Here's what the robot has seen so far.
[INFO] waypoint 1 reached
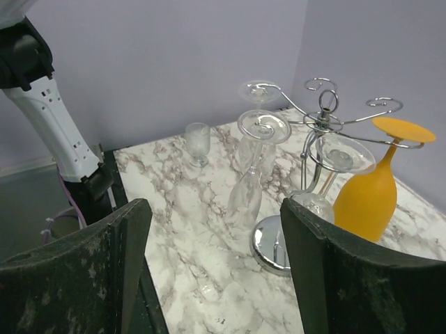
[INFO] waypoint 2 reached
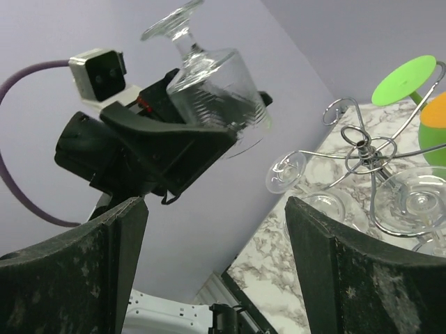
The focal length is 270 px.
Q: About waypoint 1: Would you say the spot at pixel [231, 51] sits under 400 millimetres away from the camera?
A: nope
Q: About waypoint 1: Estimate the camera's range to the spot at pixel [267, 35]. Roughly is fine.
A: about 896 millimetres
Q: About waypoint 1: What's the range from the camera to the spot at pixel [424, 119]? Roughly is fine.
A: about 677 millimetres
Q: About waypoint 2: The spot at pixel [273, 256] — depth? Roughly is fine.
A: about 760 millimetres
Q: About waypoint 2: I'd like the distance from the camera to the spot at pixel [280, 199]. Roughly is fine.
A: about 892 millimetres
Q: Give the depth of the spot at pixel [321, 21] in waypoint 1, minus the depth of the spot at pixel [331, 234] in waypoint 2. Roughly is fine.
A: 783 millimetres
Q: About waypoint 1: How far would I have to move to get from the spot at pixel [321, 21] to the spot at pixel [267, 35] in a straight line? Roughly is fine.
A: about 175 millimetres
